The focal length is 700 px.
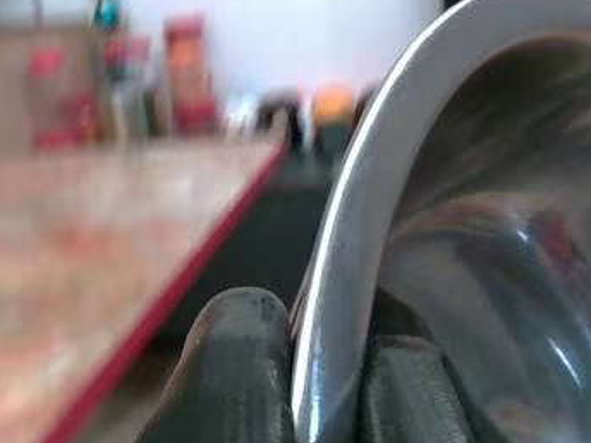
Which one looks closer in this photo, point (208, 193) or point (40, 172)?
point (208, 193)

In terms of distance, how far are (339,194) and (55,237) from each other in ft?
1.854

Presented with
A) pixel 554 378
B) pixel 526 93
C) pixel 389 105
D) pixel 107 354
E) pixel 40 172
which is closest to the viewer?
pixel 389 105

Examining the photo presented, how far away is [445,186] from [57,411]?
0.276 metres

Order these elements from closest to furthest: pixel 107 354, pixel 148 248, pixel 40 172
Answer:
pixel 107 354
pixel 148 248
pixel 40 172

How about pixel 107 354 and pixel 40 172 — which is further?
pixel 40 172

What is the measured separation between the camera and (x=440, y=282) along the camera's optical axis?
14.9cm

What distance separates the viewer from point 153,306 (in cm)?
47.0

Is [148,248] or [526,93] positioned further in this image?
[148,248]

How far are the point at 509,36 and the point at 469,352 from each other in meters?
0.073

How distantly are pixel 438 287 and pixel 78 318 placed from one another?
348 mm

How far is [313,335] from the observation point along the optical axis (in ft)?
0.236

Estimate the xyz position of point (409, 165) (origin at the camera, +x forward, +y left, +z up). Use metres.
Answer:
(0.087, -0.014, 0.007)

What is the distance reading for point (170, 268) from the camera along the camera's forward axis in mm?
521

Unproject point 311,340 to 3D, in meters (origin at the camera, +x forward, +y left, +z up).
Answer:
(0.072, -0.002, -0.012)

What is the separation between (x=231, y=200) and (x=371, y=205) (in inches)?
23.86

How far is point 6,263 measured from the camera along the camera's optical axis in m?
0.550

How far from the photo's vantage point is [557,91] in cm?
13.8

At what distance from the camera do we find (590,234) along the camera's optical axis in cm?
16.7

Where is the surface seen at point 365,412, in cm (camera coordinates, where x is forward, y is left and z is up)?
(6.8, -0.7, -1.9)

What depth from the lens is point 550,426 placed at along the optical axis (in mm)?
163

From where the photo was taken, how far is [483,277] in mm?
158

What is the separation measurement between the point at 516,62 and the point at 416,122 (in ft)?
0.126
